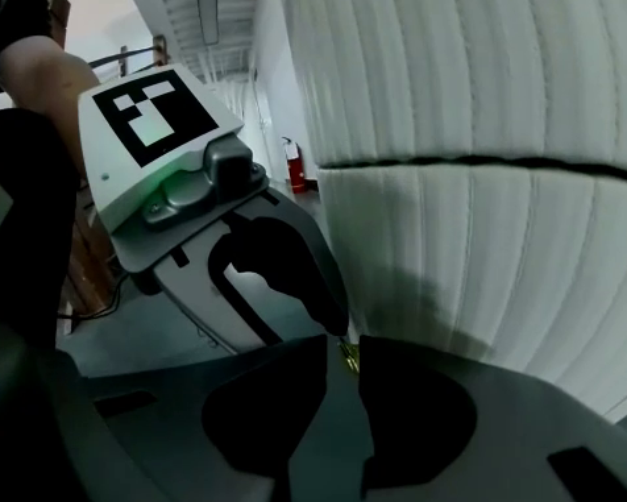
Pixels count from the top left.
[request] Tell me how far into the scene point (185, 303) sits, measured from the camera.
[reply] 0.089 meters
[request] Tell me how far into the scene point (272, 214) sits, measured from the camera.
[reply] 0.135 meters
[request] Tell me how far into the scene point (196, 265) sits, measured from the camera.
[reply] 0.098 meters
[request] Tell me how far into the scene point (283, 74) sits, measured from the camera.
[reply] 1.462 meters
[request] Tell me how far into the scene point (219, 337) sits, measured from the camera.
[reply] 0.090 meters
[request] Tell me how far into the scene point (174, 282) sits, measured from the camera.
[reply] 0.090 meters
